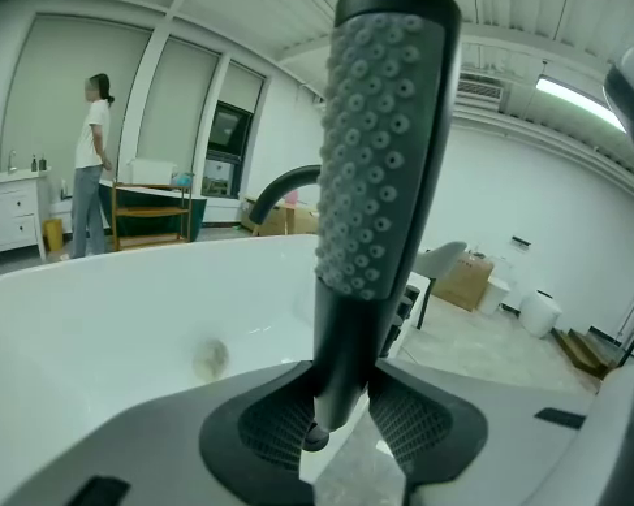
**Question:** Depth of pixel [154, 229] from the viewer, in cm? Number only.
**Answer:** 167.3

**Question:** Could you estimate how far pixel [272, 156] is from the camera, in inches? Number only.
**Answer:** 127.8

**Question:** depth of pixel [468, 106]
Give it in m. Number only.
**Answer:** 1.886

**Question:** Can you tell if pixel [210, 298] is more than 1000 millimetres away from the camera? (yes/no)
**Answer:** no

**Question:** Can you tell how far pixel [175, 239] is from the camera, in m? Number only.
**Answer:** 1.725

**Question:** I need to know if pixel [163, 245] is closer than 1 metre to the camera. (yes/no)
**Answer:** no

